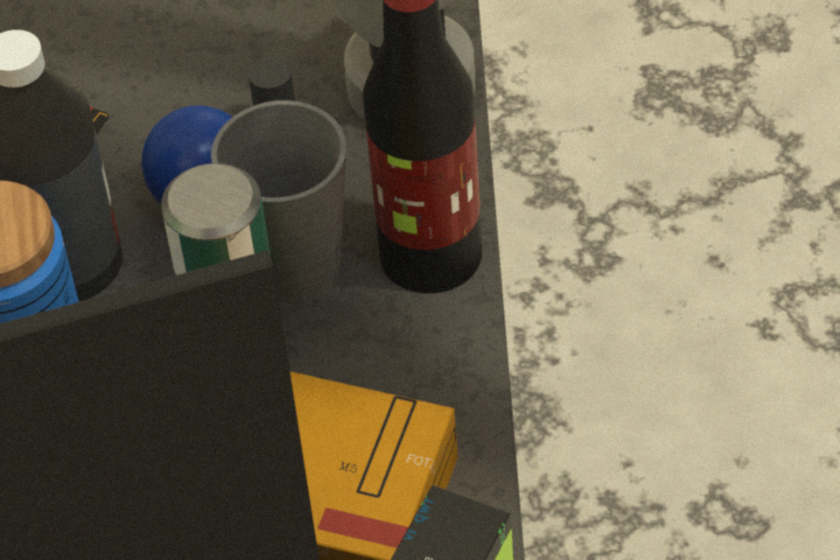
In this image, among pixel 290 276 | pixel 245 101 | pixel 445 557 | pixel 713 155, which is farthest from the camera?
pixel 713 155

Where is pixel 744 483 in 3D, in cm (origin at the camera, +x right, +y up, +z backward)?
(28.7, -18.0, -228.0)

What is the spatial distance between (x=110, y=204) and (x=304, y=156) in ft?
0.378

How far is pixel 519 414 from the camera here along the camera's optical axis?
234.1 centimetres

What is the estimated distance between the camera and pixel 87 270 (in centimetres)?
147.8

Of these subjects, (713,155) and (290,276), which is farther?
(713,155)

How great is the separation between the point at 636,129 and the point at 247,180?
4.021ft

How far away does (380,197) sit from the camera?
1.439 m

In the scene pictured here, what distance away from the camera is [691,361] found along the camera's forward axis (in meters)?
2.367

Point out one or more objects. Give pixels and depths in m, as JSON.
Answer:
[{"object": "cup", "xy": [290, 166], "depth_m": 1.477}]

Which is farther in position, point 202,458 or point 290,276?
point 290,276

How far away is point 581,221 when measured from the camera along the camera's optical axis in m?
2.480

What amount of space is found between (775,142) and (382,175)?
117.4 cm

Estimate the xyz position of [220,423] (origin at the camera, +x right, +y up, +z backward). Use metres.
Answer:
(-0.076, -0.055, -0.986)

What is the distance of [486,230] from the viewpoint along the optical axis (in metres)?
1.513

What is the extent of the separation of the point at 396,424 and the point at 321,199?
0.135 m

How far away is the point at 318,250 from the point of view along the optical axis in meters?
1.449

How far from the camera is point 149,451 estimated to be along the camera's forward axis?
3.233ft
